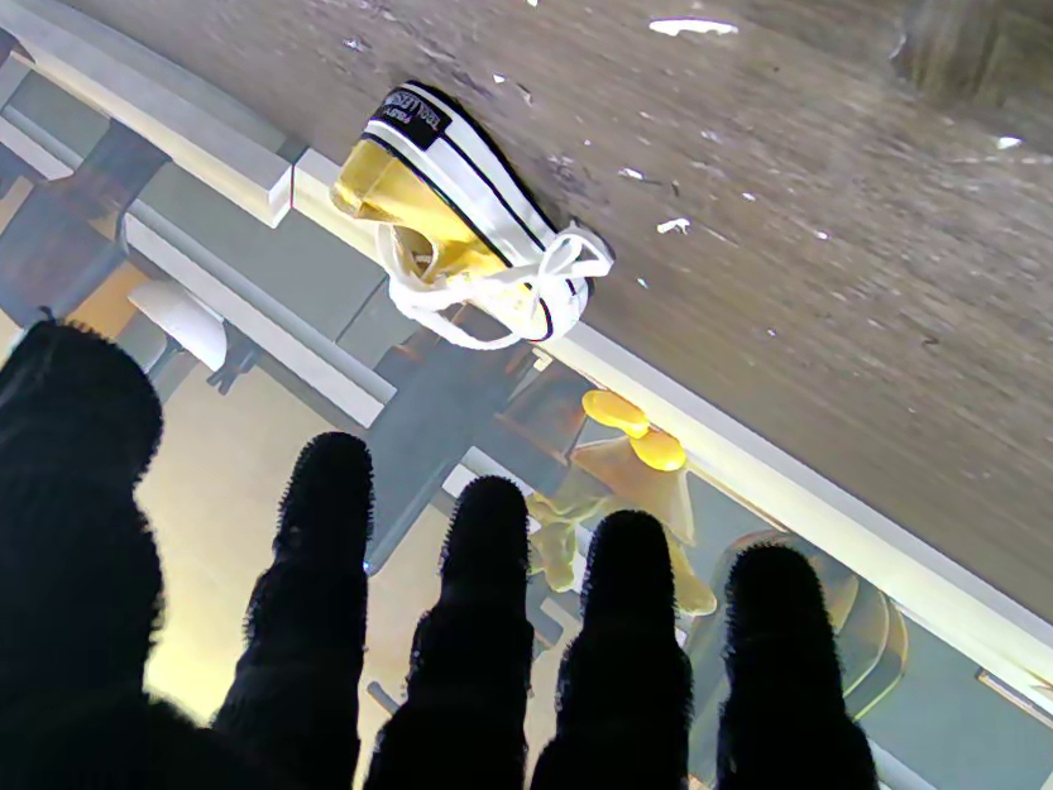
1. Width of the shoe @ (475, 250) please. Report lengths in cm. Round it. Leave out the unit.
9
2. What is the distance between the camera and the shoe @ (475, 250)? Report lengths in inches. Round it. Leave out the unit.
14
